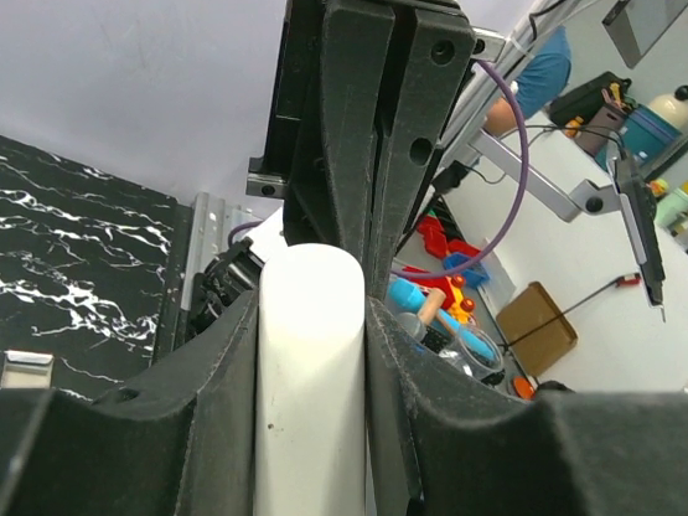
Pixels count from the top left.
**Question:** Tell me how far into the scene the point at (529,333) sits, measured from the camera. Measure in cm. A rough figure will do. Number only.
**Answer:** 255

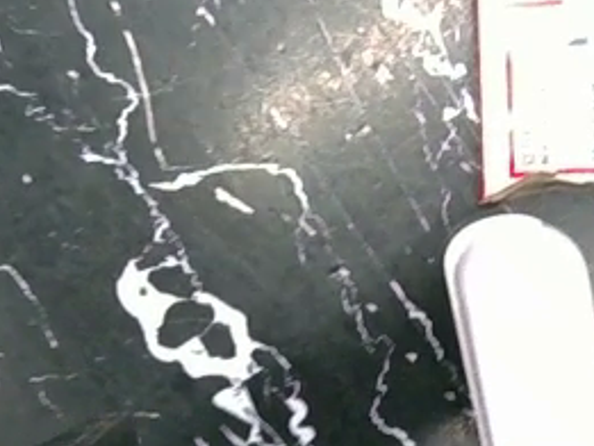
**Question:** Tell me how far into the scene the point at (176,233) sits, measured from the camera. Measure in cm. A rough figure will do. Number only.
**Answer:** 24

